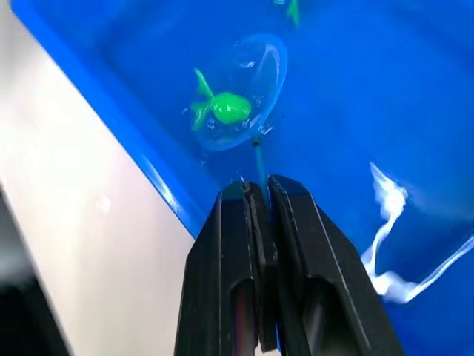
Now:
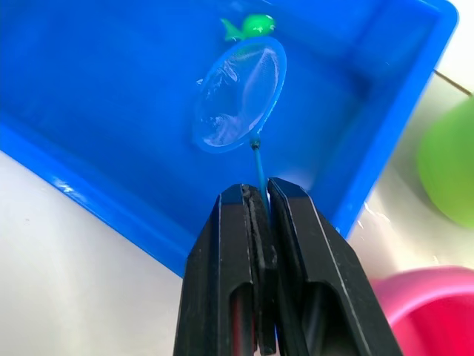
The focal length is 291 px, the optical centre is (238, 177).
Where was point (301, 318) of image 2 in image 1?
on the gripper
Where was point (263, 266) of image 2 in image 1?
on the gripper
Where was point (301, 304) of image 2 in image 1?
on the gripper
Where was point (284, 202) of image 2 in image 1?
on the gripper
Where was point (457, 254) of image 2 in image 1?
out of view
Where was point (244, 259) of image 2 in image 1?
on the gripper
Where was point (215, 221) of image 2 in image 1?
on the gripper
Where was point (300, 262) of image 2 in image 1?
on the gripper
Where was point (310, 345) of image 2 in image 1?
on the gripper
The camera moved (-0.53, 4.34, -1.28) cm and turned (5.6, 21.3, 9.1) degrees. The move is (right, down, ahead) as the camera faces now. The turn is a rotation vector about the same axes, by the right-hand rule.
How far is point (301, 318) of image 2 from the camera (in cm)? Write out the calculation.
Match in image 1: it moves with the camera, so can't triangulate
Estimated depth ≈ 5.9 cm
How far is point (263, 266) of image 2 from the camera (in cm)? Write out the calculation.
Match in image 1: it moves with the camera, so can't triangulate
Estimated depth ≈ 6.0 cm
